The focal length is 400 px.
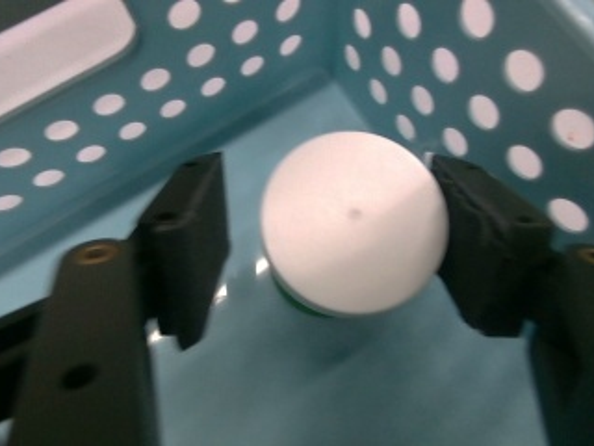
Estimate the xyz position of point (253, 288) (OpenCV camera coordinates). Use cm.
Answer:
(-1.5, 2.2, 13.7)

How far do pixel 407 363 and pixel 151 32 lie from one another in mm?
123

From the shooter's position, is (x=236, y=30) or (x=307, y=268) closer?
(x=307, y=268)

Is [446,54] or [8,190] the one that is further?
[8,190]

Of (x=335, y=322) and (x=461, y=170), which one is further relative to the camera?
(x=335, y=322)

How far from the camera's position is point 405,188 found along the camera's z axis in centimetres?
8.8

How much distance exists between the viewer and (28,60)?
0.301 ft

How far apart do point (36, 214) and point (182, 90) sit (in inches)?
2.55

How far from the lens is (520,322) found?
0.07m

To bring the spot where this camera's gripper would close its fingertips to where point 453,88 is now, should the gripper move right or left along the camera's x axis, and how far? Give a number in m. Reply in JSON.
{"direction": "right", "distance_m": 0.034}

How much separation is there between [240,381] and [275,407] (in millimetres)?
14

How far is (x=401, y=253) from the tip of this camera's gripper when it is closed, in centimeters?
3.1

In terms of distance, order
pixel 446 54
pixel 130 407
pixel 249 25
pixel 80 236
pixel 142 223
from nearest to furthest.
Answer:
pixel 130 407 < pixel 142 223 < pixel 446 54 < pixel 249 25 < pixel 80 236

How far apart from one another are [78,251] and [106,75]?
0.06 metres

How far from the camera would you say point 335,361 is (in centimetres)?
13.1

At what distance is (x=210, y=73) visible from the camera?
0.412 ft

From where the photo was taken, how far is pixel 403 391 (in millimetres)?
129

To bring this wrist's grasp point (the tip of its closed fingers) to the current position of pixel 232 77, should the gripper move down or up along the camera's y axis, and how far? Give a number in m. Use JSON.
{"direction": "up", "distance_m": 0.043}

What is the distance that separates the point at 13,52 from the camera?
8.9 centimetres

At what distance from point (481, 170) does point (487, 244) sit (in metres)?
0.03

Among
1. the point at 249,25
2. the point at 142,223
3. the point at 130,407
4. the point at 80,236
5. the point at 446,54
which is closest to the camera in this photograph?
the point at 130,407

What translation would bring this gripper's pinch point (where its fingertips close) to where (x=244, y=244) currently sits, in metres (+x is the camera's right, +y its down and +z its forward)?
(-0.024, 0.012, 0.033)

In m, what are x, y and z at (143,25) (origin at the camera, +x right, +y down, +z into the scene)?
(-0.038, -0.049, 0.099)

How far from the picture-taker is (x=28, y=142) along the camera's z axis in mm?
110

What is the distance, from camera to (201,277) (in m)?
0.08

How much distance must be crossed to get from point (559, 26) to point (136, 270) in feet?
0.28

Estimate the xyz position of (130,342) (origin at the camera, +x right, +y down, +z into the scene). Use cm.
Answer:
(-2.3, 1.6, 5.5)
